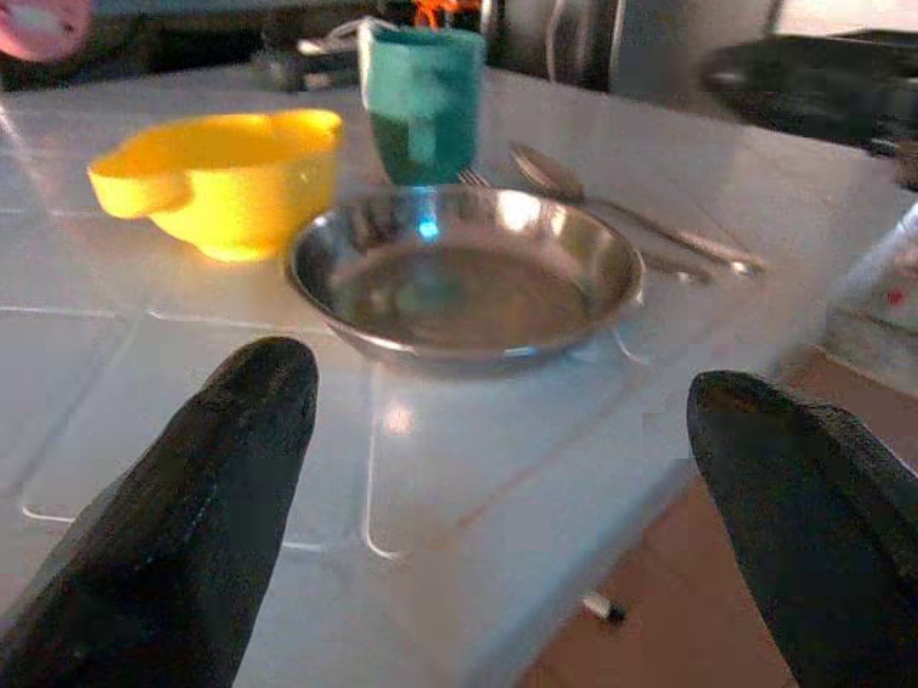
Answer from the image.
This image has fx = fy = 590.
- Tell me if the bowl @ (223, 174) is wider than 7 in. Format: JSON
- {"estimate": false}
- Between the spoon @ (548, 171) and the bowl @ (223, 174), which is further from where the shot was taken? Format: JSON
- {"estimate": "spoon"}
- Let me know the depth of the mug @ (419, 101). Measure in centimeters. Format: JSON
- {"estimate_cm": 35}
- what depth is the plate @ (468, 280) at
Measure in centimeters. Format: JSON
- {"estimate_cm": 30}
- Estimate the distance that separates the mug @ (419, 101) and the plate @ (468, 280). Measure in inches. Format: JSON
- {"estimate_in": 5}
